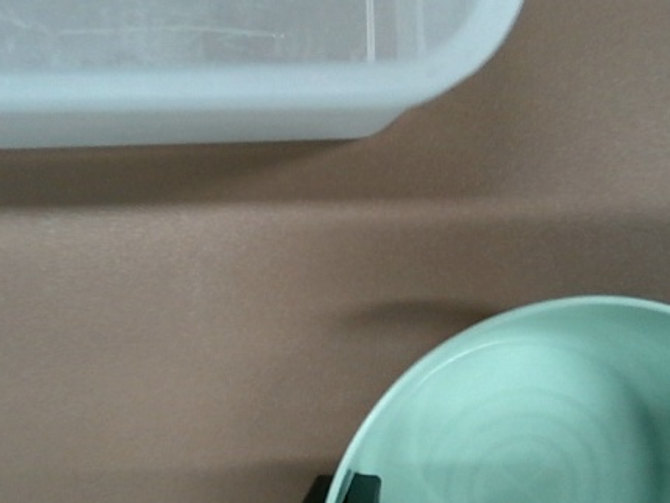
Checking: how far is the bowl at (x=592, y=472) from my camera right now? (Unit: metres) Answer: Estimated at 0.160 metres.
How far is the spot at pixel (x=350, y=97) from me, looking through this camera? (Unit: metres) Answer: The depth is 0.081 metres.
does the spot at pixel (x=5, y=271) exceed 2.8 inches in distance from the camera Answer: Yes.
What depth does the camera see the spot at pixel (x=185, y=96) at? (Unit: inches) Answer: About 3.3 inches.
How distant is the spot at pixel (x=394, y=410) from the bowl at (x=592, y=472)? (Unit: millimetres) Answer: approx 60 millimetres
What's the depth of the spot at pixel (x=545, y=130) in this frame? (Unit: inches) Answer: Looks like 6.4 inches.
